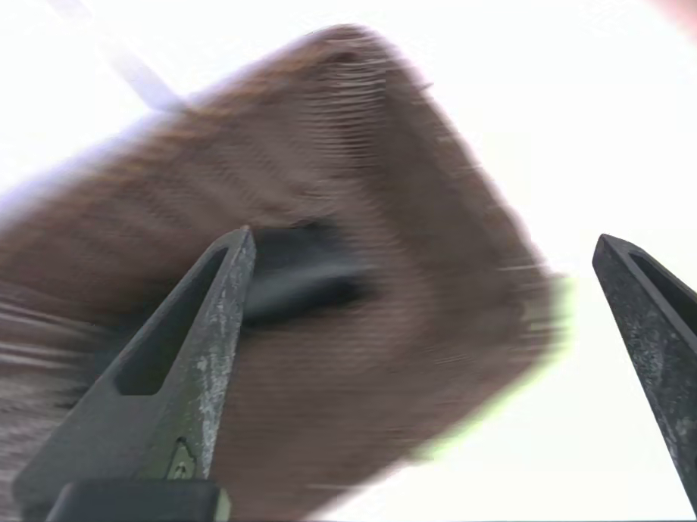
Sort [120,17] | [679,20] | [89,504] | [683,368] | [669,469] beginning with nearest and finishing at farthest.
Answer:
[89,504] < [683,368] < [669,469] < [679,20] < [120,17]

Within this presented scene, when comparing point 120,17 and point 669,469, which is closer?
point 669,469

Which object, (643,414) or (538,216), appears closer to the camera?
(643,414)

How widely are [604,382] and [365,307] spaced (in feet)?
0.493

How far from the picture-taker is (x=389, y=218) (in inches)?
12.14

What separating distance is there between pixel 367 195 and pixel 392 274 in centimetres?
5.3

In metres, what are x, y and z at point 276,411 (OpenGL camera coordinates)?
(-0.042, -0.090, -0.294)

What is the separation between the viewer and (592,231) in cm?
30.3

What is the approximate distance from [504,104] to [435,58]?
0.201 feet

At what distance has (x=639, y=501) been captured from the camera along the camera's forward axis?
0.852 ft

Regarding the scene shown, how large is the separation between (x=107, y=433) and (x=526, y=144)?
12.66 inches

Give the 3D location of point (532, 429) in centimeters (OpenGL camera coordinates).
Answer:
(10.9, -9.9, -27.9)

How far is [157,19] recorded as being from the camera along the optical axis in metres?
0.367

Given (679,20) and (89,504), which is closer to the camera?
(89,504)

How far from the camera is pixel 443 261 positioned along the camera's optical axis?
0.276 m

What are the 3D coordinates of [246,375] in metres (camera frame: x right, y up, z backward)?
(-0.061, -0.070, -0.301)

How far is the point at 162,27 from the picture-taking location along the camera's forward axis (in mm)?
365

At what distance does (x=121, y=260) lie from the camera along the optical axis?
0.968ft

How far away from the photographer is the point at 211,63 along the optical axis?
13.90 inches

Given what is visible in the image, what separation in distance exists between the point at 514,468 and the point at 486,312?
4.15 inches

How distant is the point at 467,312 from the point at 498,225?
63 millimetres

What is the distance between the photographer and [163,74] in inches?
13.94

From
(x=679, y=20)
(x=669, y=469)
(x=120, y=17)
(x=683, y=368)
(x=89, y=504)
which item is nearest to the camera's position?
(x=89, y=504)
